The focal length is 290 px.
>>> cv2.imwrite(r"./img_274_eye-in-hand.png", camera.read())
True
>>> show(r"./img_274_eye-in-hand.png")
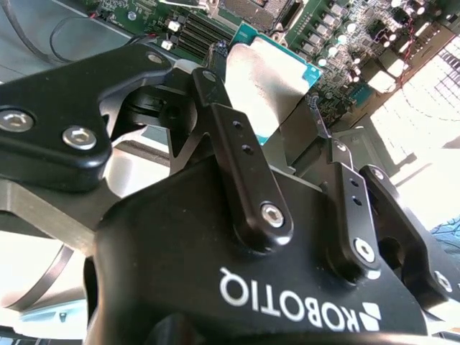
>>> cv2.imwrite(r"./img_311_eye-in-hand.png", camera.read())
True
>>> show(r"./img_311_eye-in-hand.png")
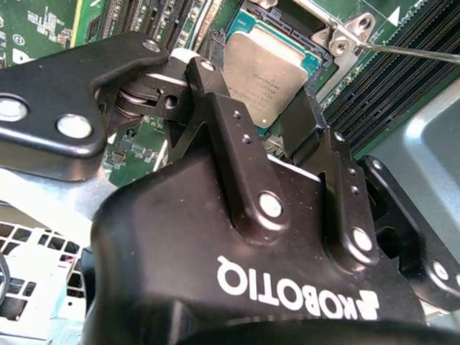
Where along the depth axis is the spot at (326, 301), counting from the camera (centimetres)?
7.3 cm
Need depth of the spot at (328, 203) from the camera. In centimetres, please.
9.7 cm
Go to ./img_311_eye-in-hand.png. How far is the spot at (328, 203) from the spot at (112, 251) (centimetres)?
6.9 cm
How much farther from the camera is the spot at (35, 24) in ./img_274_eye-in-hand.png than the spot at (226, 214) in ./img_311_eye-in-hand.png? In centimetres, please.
19.4 cm
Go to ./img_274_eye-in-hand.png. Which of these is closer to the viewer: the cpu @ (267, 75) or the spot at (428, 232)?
The spot at (428, 232)
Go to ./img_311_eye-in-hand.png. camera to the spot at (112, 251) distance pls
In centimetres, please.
6.2 cm
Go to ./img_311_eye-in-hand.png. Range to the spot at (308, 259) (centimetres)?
7.9 cm
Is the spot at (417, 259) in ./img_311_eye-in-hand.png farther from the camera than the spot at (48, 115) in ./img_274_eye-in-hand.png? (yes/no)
Yes
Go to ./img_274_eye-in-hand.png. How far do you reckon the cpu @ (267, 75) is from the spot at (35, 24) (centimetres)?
24.9 cm
